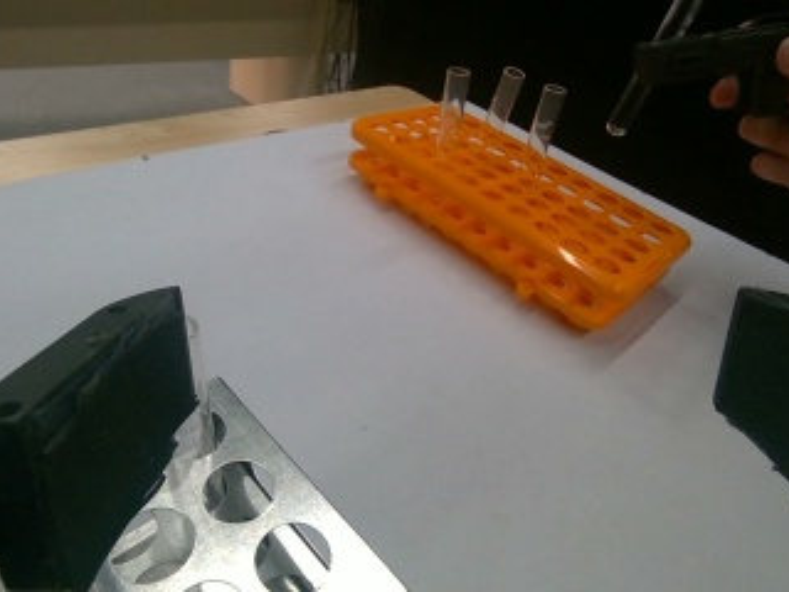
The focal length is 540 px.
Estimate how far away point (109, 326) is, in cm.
7.5
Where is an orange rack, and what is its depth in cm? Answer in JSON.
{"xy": [560, 235], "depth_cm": 34.1}
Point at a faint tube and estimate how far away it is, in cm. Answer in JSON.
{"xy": [457, 80], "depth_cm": 34.3}
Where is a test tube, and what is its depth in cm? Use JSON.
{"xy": [637, 94], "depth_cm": 35.3}
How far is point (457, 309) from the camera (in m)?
0.340
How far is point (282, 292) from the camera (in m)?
0.322
